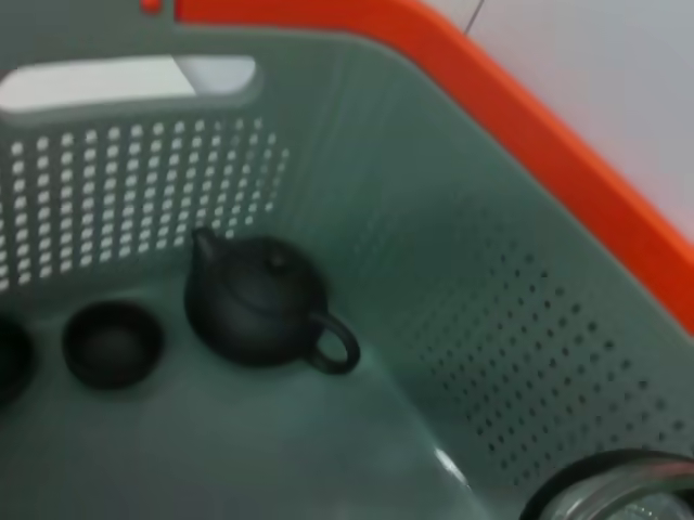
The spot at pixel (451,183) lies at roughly 32.1 centimetres from the camera.
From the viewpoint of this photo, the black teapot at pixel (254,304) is 35.1 centimetres away.
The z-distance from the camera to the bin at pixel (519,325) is 31.5 centimetres.
